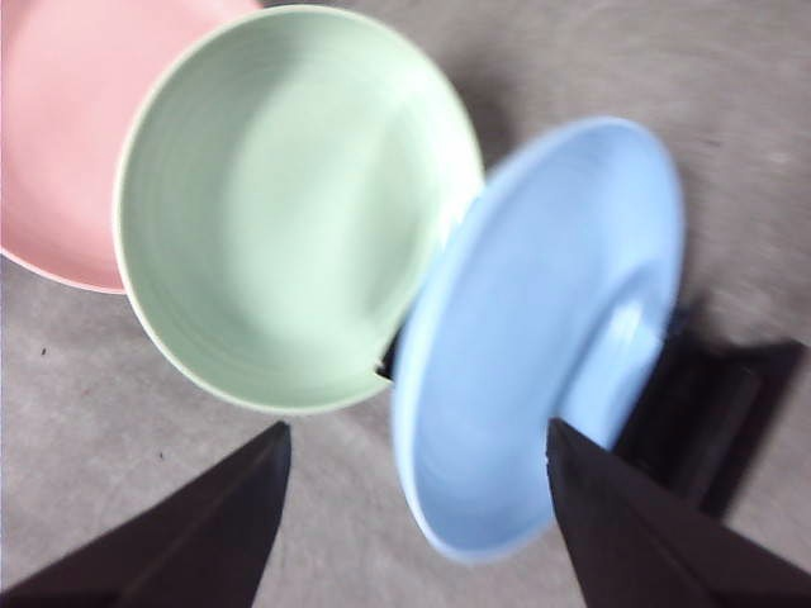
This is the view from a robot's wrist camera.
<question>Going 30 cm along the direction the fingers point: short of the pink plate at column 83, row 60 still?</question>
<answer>no</answer>
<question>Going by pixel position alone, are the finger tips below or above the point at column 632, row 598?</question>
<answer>above</answer>
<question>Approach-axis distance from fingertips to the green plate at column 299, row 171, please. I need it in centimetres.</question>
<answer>about 19.6 cm</answer>
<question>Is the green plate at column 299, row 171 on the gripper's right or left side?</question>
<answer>left</answer>
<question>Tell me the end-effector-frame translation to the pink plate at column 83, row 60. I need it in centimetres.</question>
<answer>left 18.5 cm; up 8.3 cm; forward 24.2 cm</answer>
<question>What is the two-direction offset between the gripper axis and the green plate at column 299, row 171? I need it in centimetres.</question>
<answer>left 6.0 cm; up 2.8 cm</answer>
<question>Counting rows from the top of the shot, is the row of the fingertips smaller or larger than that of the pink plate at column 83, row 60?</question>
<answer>larger</answer>
